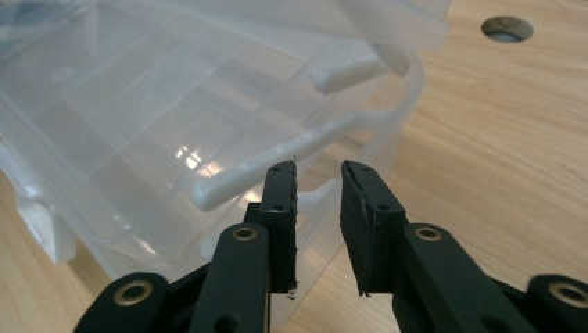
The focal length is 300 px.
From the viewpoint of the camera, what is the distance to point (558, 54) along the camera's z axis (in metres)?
0.294

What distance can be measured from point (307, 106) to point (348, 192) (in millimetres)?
190

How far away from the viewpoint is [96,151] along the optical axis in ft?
0.927

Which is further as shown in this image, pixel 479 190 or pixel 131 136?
pixel 131 136

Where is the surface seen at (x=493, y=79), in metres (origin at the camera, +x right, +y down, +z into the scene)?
(0.192, -0.083, 0.288)

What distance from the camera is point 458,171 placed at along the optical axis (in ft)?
0.785

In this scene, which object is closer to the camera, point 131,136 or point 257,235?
point 257,235

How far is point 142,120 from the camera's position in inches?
11.69

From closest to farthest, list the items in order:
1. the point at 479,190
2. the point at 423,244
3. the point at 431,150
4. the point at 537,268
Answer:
1. the point at 423,244
2. the point at 537,268
3. the point at 479,190
4. the point at 431,150

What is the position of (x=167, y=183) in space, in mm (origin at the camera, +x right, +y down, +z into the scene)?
(-107, 15, 254)

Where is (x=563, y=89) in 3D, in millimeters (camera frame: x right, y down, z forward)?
(244, -69, 270)

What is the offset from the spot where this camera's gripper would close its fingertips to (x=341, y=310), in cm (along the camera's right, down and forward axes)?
(2.3, 8.7, 8.3)

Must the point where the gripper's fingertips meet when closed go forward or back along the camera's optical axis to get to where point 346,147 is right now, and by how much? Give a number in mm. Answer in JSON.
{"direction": "forward", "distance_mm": 136}

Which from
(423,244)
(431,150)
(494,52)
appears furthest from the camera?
(494,52)

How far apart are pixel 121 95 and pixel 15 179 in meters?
0.178

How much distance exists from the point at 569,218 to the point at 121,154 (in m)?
0.361

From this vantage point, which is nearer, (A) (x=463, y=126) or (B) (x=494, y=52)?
(A) (x=463, y=126)

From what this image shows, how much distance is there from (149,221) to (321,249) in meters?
0.136

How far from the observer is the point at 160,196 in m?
0.248

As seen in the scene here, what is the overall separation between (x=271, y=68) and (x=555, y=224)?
0.265 meters

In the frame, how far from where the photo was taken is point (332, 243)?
213mm

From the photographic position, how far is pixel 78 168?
272 millimetres

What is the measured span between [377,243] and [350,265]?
14.9 centimetres

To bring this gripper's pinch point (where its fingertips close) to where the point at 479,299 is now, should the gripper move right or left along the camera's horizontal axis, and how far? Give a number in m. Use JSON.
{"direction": "right", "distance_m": 0.022}

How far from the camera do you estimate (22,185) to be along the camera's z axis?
16.4cm

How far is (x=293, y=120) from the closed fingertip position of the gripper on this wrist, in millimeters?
160

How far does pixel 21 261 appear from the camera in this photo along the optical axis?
0.248 m
